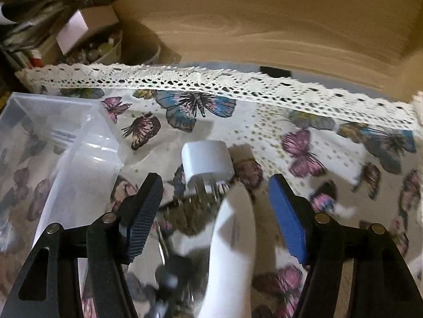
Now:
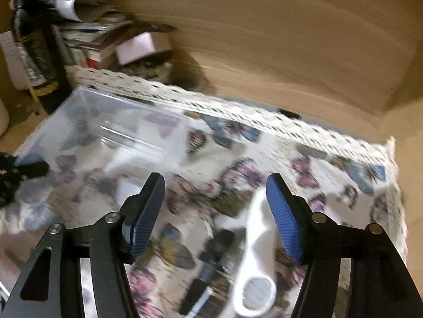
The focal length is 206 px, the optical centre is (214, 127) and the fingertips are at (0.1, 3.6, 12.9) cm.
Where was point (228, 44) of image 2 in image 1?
out of view
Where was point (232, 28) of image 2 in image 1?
out of view
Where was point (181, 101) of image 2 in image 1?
[128, 80]
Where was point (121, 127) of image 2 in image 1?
[65, 127]
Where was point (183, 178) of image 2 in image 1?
[129, 182]
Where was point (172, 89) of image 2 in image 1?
[115, 68]
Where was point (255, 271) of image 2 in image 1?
out of view
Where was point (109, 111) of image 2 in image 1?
[50, 113]
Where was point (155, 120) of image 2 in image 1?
[99, 110]
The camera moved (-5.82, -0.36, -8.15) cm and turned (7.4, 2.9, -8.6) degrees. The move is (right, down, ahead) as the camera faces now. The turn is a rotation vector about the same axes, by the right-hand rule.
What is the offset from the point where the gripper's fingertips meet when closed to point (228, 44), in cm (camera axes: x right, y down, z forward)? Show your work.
Same point in image 1: out of view, so can't triangulate
Estimated depth ≈ 32.9 cm
Right of the camera ≈ 2.4 cm
Down from the camera ≈ -14.1 cm
From the fingertips = (right, down, depth) - fingertips = (2.4, -14.1, 32.9) - (0.1, 3.6, 12.9) = (2.3, -17.7, 20.0) cm
Is that point where the fingertips would close? no
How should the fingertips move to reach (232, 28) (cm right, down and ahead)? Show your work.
Same point in image 1: out of view, so can't triangulate
Estimated depth ≈ 30.7 cm
Right of the camera ≈ 3.0 cm
Down from the camera ≈ -16.1 cm
From the fingertips = (right, down, depth) - fingertips = (3.0, -16.1, 30.7) - (0.1, 3.6, 12.9) = (2.9, -19.7, 17.8) cm
Is that point where the fingertips would close? no
